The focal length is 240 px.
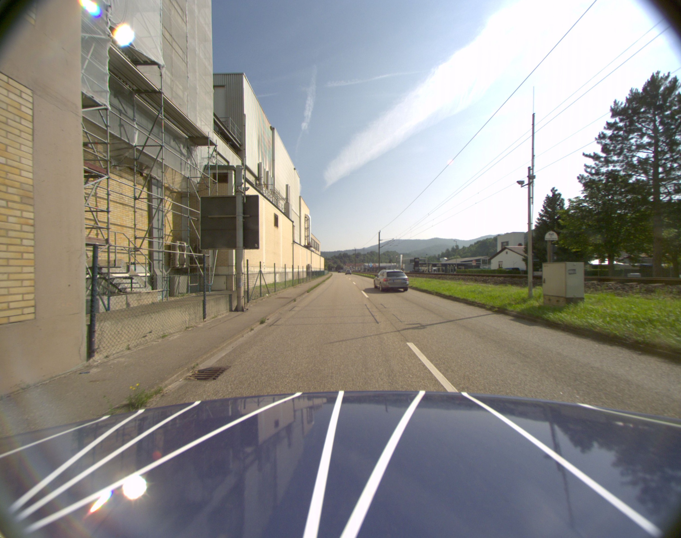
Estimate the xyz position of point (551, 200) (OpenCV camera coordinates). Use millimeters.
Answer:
(32027, -10922, 36507)

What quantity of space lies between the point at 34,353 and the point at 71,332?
1.43ft

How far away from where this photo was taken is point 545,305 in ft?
24.3

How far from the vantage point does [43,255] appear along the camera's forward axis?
10.5 ft

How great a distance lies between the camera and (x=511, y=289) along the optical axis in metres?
11.4

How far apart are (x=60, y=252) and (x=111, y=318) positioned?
7.58 feet

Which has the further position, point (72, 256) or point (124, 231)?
point (124, 231)

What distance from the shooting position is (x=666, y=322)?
4.72 meters

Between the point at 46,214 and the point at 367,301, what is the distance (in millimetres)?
10774

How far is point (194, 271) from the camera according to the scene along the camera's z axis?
13.7m

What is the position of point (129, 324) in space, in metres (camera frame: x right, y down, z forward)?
(-4.03, 1.00, 4.54)

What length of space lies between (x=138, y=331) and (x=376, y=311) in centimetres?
724

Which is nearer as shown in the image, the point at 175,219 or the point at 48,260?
the point at 48,260

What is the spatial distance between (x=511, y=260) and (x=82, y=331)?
5473 cm

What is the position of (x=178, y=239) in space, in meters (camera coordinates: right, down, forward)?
(-8.79, -1.72, 12.87)

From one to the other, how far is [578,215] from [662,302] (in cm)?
2301

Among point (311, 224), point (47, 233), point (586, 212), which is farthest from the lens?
point (311, 224)

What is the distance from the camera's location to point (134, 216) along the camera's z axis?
33.5 feet

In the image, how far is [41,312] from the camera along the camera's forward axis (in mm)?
3160

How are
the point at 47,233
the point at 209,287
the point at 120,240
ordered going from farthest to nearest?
1. the point at 209,287
2. the point at 120,240
3. the point at 47,233

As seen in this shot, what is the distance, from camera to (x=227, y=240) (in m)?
8.80

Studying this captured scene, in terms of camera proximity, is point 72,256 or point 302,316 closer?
point 72,256

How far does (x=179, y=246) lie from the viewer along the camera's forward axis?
12243mm
